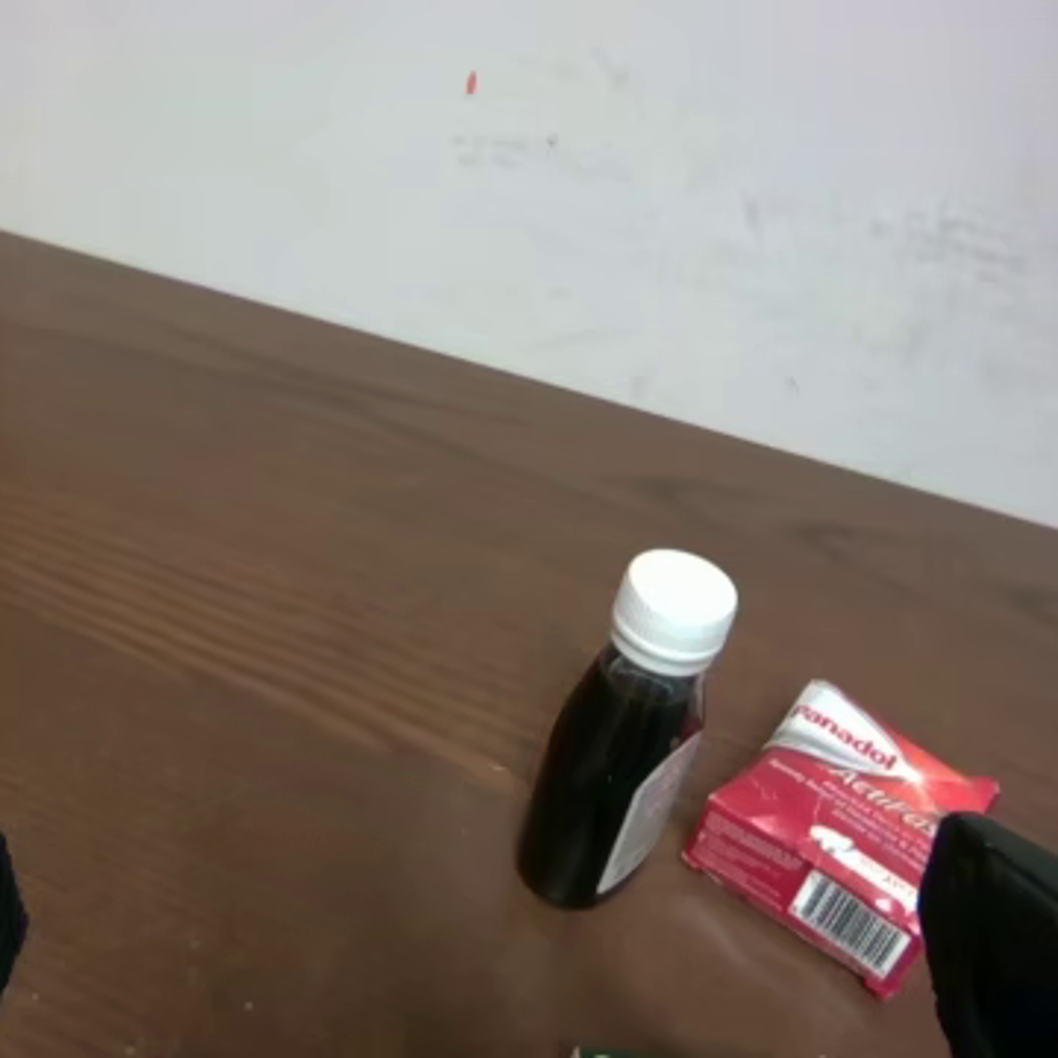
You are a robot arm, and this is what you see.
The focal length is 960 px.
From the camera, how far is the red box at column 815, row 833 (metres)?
0.286 metres.
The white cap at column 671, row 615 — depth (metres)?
0.239 metres.
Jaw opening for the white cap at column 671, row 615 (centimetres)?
2.9 centimetres.
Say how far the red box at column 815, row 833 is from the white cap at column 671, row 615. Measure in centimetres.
10.0 centimetres.
